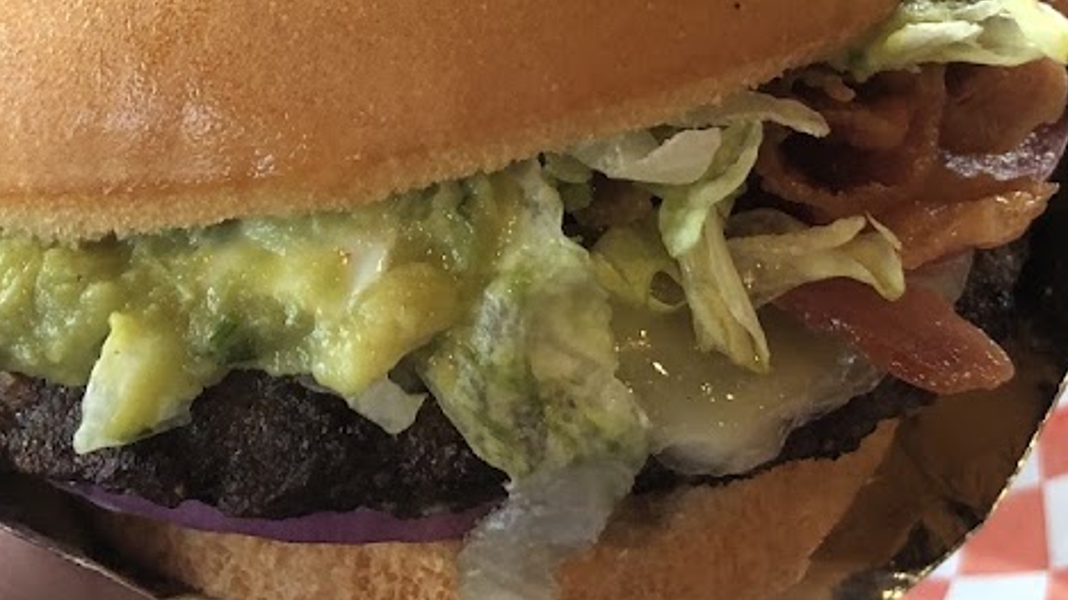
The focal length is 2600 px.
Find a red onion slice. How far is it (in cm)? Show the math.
Position in the image: (295, 530)
Opposite edges: (65, 487), (487, 514)
Apparent size = sqrt((487 - 65)**2 + (514 - 487)**2) = 423 px
True size ~ 4.1 cm
Depth = focal length * true size / apparent size = 2600 * 4.1 / 423 = 25.2 cm
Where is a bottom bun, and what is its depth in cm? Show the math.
Position in the image: (596, 587)
Opposite edges: (135, 571), (820, 544)
Apparent size = sqrt((820 - 135)**2 + (571 - 544)**2) = 686 px
True size ~ 6.9 cm
Depth = focal length * true size / apparent size = 2600 * 6.9 / 686 = 26.2 cm
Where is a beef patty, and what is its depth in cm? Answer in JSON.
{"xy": [297, 434], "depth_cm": 24.3}
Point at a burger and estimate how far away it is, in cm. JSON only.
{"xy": [448, 174], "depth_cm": 22.7}
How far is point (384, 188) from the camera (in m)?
0.227
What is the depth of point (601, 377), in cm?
23.8
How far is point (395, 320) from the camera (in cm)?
23.0
